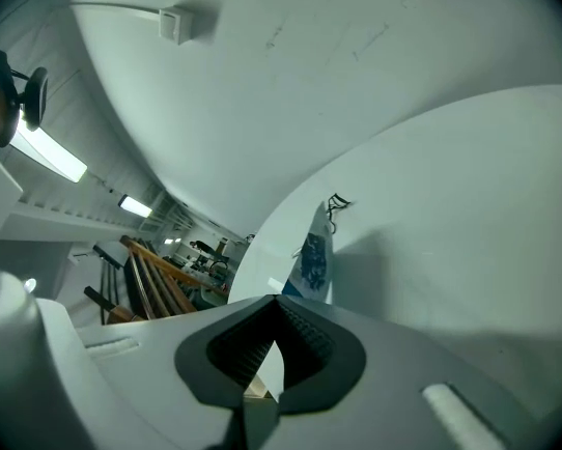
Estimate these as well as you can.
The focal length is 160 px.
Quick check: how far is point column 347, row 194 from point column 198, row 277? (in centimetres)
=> 340.4
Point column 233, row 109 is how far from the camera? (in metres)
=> 0.417
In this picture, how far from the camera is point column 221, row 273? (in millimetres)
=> 3732
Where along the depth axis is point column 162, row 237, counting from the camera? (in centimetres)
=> 376.5
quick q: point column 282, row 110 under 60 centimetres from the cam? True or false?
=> True
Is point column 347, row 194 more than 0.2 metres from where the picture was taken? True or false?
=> True
